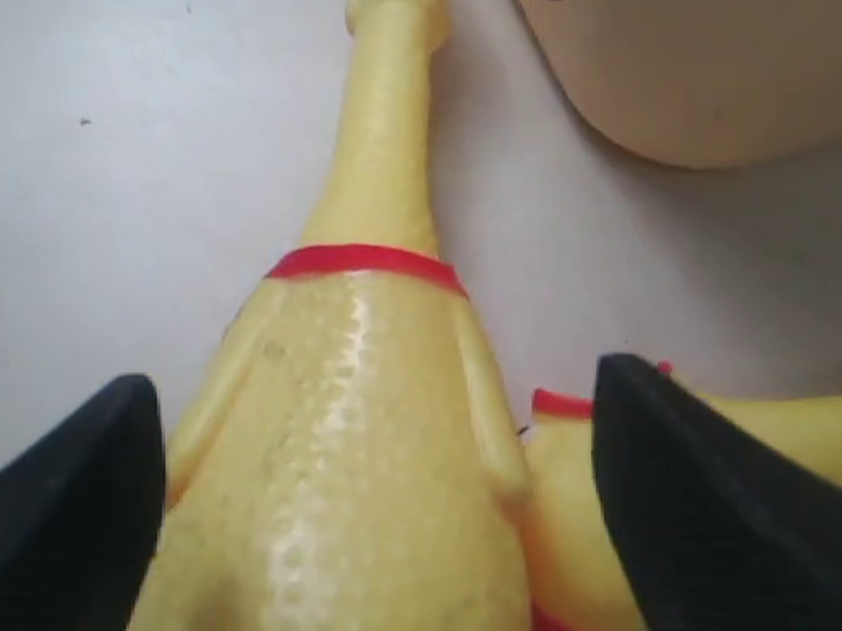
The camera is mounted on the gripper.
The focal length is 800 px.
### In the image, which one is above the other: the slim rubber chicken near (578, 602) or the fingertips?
The fingertips

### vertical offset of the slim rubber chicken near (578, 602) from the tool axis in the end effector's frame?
Down: 57 mm

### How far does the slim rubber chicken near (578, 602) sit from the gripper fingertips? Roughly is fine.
Approx. 74 mm

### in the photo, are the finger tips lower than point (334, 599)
No

